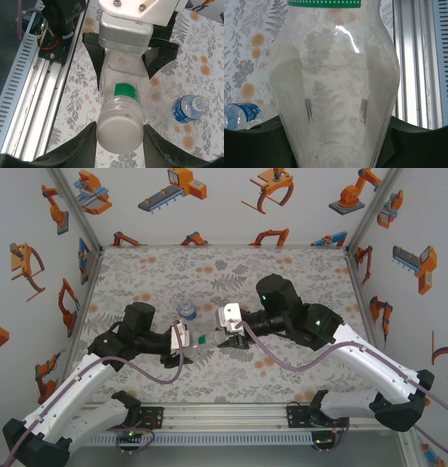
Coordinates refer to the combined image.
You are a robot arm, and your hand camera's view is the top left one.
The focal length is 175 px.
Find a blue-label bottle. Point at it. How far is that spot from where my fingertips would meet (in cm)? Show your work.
Where the fingertips would meet: pixel (120, 127), depth ~ 14.9 cm
Blue-label bottle: pixel (184, 110), depth ~ 40.0 cm
Forward = object depth - fingertip depth = 40.0 - 14.9 = 25.1 cm
Right of the fingertips ~ 14.5 cm
Down from the fingertips ~ -0.8 cm
Total distance = sqrt(forward**2 + right**2 + down**2) = sqrt(25.1**2 + 14.5**2 + (-0.8)**2) = 29.0 cm
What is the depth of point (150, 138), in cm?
11.0
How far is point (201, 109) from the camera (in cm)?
37.8
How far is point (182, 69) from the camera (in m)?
0.57
